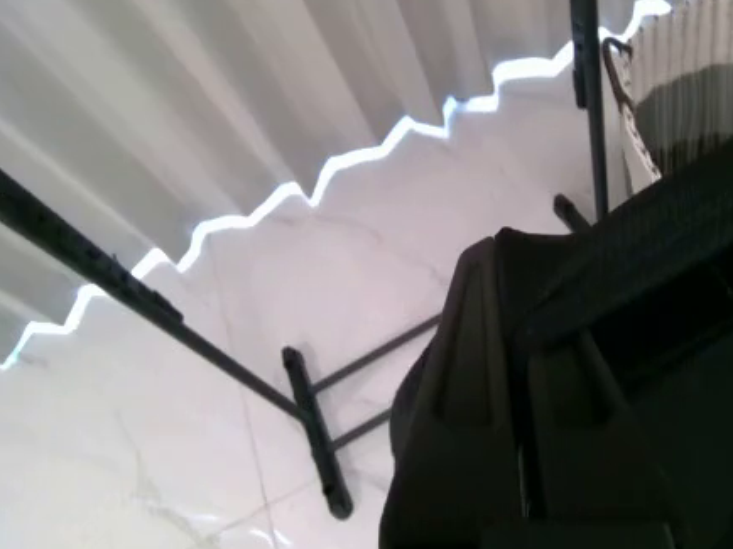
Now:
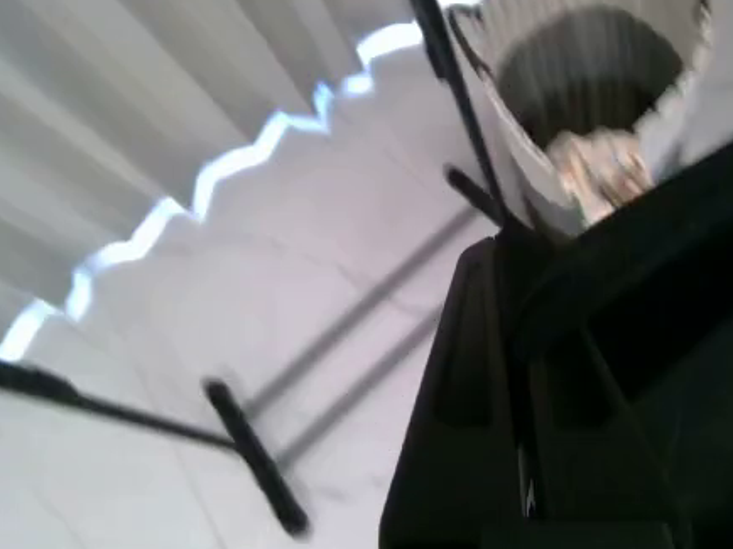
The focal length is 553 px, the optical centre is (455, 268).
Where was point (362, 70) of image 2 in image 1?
[492, 91]
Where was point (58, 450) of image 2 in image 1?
[143, 381]
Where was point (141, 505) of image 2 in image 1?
[203, 450]
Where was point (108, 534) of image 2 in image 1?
[169, 469]
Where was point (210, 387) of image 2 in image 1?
[287, 354]
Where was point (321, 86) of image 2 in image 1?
[451, 99]
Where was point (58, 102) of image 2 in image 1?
[224, 68]
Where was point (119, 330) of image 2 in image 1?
[219, 285]
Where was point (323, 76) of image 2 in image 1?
[455, 91]
